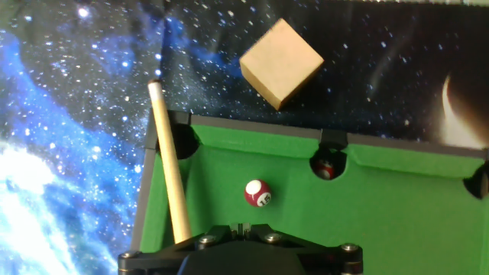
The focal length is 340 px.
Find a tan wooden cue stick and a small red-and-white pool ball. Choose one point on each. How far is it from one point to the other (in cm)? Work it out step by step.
Tan wooden cue stick: at (169, 175), depth: about 29.9 cm
Small red-and-white pool ball: at (259, 193), depth: about 30.1 cm
Difference in the image plane: about 8.0 cm
Depth difference = 30.1 - 29.9 = 0.2 cm
Distance = sqrt(difference in the image plane^2 + depth difference^2) = sqrt(8.0^2 + 0.2^2) = 8.0 cm
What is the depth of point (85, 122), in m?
0.388
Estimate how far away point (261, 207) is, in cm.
32.4
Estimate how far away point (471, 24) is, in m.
0.386
